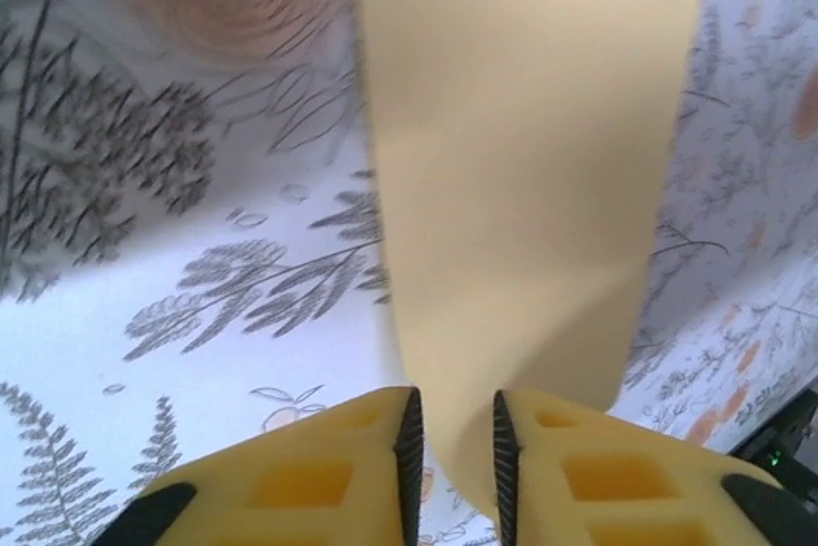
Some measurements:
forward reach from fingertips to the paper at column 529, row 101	2.9 inches
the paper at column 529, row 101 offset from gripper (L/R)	right: 0.7 inches
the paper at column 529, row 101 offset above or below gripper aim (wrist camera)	up: 1.1 inches
